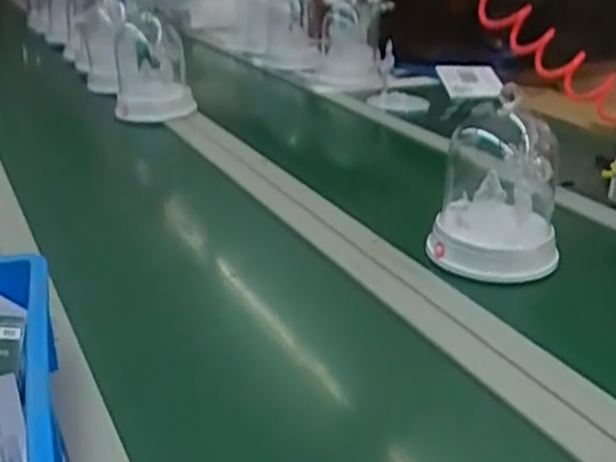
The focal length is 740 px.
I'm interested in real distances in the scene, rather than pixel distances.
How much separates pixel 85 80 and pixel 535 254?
112.7cm

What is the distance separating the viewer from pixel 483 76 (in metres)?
0.819

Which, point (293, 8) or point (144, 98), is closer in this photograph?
point (144, 98)

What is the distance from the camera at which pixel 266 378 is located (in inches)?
57.71

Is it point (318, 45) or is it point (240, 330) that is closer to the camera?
point (240, 330)

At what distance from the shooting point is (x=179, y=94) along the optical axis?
1.279 metres

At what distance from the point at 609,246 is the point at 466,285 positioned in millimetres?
178

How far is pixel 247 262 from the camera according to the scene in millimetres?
1349

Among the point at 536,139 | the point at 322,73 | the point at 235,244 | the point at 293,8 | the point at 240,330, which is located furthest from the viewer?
the point at 293,8

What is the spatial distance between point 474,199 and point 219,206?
0.452m

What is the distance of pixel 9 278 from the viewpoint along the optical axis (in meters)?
0.648

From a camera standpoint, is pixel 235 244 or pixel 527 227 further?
pixel 235 244

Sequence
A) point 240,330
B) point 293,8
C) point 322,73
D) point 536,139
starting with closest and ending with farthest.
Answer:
point 536,139 → point 240,330 → point 322,73 → point 293,8

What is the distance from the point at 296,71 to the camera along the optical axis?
1604 millimetres

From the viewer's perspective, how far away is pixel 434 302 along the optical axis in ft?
2.661

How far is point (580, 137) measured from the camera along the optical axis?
1141 mm

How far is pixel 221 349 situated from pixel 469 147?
839mm

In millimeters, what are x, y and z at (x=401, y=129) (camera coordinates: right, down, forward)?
(198, -213, 1545)

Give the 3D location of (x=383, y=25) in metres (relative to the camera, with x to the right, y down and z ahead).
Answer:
(0.172, -0.469, 1.670)

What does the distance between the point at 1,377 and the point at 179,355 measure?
1133 mm

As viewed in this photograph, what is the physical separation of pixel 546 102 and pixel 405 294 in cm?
92.5

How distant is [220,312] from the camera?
54.86 inches

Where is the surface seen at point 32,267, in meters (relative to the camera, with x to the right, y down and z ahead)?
(-0.236, 0.031, 0.640)
